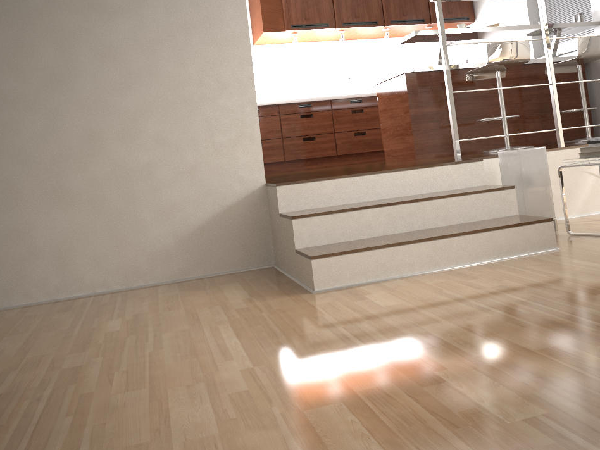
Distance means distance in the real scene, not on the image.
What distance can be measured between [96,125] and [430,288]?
1.81 meters

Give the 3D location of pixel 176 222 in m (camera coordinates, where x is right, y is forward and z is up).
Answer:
(-0.65, 2.94, 0.02)

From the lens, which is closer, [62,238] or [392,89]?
[62,238]

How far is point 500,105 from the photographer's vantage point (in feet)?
14.5

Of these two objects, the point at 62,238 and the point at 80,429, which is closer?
the point at 80,429

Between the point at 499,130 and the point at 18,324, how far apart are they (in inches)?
159

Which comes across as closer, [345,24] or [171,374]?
[171,374]

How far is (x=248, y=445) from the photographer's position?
1.19 metres

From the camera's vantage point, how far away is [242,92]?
9.77 feet

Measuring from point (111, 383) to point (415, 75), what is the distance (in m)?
3.78

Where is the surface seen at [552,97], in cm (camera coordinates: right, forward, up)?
(164, 354, 82)

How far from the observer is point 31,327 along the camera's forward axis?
234cm

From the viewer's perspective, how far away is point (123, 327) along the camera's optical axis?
7.15ft

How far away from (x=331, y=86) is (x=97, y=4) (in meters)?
4.40

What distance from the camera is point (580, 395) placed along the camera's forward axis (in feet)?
4.06

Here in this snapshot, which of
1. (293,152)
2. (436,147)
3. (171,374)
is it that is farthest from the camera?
(293,152)

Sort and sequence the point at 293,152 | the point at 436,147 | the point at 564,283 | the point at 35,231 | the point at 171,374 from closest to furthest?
1. the point at 171,374
2. the point at 564,283
3. the point at 35,231
4. the point at 436,147
5. the point at 293,152

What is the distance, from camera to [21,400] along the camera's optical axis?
1.56m

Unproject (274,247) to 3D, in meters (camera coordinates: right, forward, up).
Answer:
(-0.14, 3.06, -0.12)

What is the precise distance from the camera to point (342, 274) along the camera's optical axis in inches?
94.9

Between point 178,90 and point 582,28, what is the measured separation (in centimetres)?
403

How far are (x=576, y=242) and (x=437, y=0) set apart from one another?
161 centimetres

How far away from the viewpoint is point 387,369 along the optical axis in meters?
1.49
